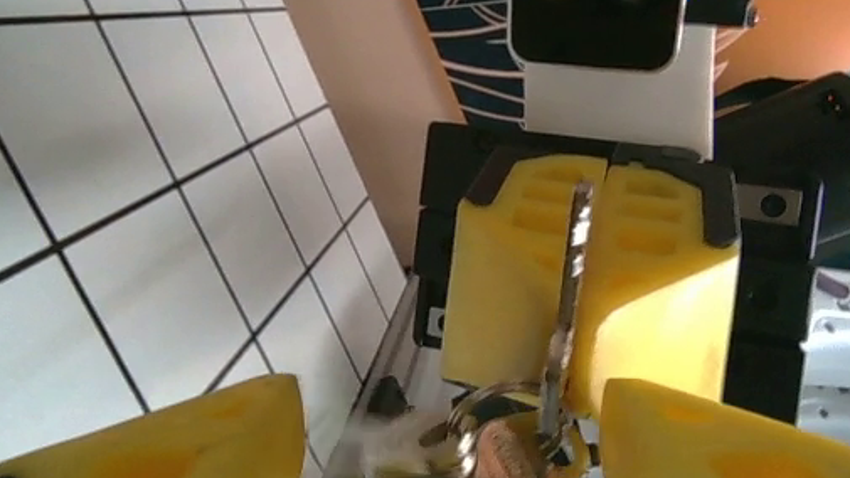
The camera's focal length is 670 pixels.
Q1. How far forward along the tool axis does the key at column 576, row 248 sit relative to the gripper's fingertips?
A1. 22 millimeters

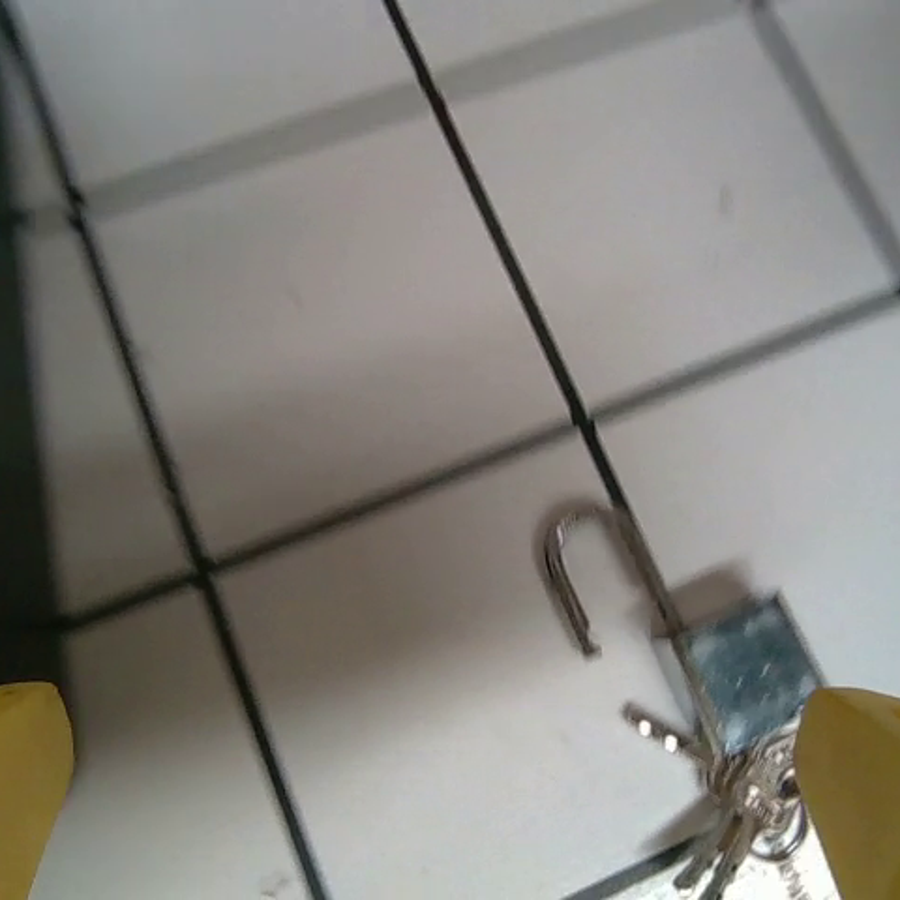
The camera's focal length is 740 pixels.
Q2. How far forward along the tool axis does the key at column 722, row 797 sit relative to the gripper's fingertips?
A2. 49 millimeters

